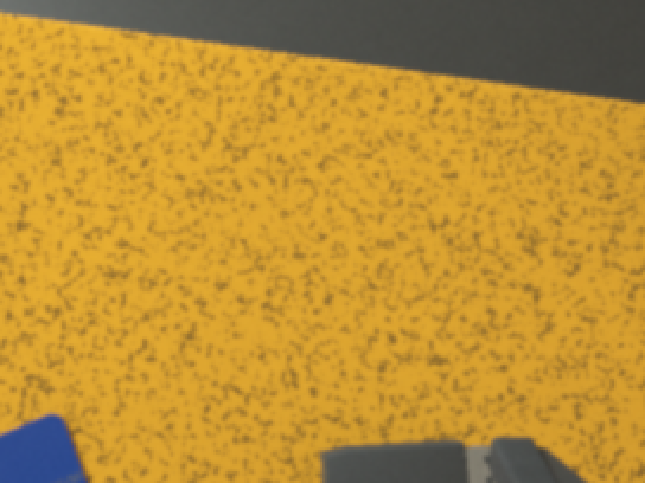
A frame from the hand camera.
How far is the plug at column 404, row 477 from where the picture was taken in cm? Approx. 19.5 cm.
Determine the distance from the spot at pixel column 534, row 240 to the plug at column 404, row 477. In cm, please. Approx. 7.7 cm.
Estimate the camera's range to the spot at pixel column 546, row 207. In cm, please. Approx. 22.6 cm.
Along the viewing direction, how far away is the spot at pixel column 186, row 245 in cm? Approx. 20.7 cm.
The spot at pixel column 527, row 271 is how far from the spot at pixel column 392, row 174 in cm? Approx. 4.7 cm.
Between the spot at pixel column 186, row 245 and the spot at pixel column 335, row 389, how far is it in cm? Approx. 5.5 cm.
